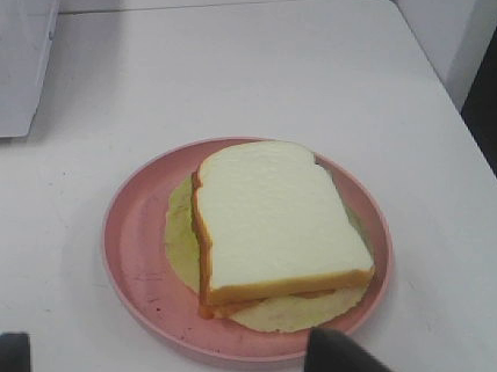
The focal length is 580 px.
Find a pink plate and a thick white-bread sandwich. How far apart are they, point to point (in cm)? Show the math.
Pink plate: at (151, 291), depth ~ 42.3 cm
Thick white-bread sandwich: at (275, 233), depth ~ 39.5 cm
Gap in the image plane ~ 9.6 cm
Depth gap = 42.3 - 39.5 = 2.8 cm
Total distance = sqrt(gap in the image plane**2 + depth gap**2) = sqrt(9.6**2 + 2.8**2) = 10.0 cm
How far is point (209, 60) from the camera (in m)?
0.623
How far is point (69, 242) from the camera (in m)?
0.461
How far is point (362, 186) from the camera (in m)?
0.458
